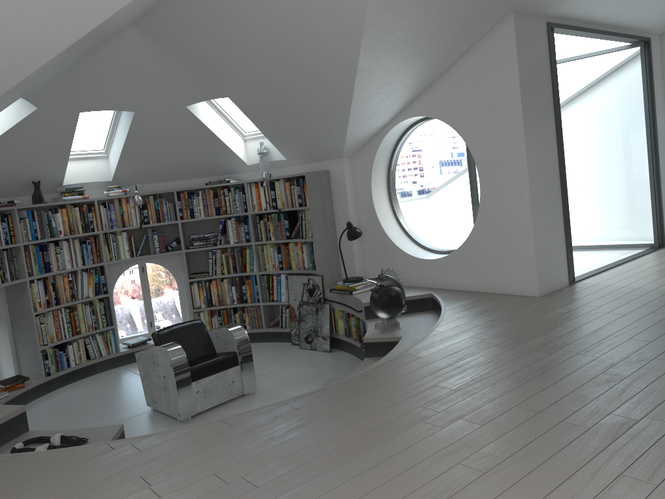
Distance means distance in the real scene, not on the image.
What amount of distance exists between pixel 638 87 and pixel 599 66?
12.3 metres

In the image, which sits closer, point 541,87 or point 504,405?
point 504,405

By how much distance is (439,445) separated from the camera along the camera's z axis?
2.55 meters

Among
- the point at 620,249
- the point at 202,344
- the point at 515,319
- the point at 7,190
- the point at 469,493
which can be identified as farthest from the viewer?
the point at 620,249

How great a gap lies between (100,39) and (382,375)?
11.2 feet

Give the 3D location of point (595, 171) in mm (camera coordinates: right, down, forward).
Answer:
(12159, -2793, 26646)

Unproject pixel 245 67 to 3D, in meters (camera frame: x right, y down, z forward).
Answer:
(-0.81, -1.53, 5.36)

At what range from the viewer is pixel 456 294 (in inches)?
219

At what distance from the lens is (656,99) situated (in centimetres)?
665

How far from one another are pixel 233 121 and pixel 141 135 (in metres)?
1.09

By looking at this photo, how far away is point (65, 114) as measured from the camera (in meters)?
5.78

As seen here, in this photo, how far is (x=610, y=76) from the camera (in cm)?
2608

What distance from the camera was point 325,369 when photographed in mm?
5958

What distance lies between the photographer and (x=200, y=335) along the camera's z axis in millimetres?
5661

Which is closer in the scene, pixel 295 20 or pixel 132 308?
pixel 295 20

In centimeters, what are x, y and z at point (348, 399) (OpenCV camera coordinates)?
(9, 93, 321)

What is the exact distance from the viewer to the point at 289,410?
3148 millimetres

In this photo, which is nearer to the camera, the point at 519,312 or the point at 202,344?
the point at 519,312

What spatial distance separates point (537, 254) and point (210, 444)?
3362mm

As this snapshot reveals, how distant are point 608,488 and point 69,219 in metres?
6.17

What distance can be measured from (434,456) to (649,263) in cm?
450

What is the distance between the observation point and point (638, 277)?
5350 mm

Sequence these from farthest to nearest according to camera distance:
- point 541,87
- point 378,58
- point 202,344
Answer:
point 202,344 > point 541,87 > point 378,58
